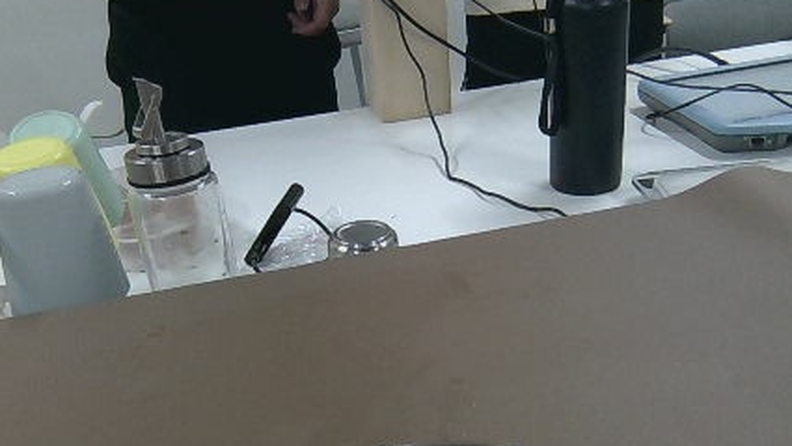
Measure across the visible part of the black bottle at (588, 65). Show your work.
Real size ≈ 6.9 cm
Edges: (548, 64), (625, 67)
Size in pixels = sqrt((625 - 548)^2 + (67 - 64)^2) = 77 px
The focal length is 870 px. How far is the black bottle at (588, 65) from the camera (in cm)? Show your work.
Distance from the camera = focal length * real size / size in pixels = 870 * 6.9 / 77 = 78.0 cm
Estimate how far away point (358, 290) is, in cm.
49.2
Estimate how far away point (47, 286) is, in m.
0.53
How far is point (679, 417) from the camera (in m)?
0.36
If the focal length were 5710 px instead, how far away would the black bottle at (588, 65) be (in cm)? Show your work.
Distance from the camera = focal length * real size / size in pixels = 5710 * 6.9 / 77 = 511.7 cm
